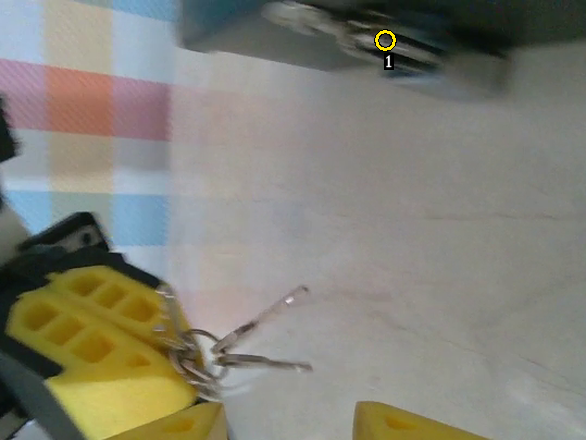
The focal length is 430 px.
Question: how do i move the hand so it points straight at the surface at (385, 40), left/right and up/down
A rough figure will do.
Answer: 3 centimeters to the right, 8 centimeters up

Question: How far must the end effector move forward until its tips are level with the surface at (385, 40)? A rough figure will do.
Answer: 8 centimeters

